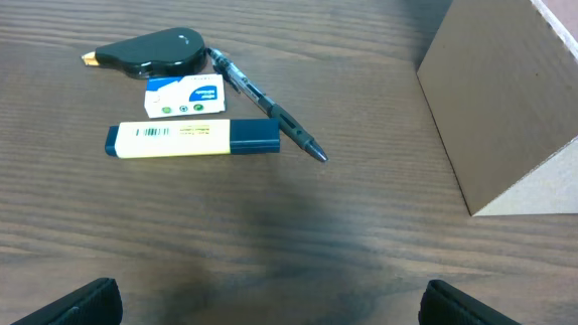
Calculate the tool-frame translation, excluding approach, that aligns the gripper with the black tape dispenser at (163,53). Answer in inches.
left: 3.2 in, up: 2.0 in
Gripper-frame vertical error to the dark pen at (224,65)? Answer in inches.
up: 1.6 in
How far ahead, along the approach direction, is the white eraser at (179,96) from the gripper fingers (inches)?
approximately 6.5 in
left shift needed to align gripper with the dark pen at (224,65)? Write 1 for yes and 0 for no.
1
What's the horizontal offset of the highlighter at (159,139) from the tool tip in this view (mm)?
left: 71 mm
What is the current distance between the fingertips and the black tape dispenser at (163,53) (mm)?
approximately 222 mm
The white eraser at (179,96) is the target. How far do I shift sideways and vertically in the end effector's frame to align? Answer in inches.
left: 2.5 in, up: 1.0 in
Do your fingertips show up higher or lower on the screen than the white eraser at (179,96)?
lower
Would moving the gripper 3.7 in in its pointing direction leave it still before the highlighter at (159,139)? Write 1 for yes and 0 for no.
1
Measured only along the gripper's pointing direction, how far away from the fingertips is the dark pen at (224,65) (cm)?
approximately 20.3 cm
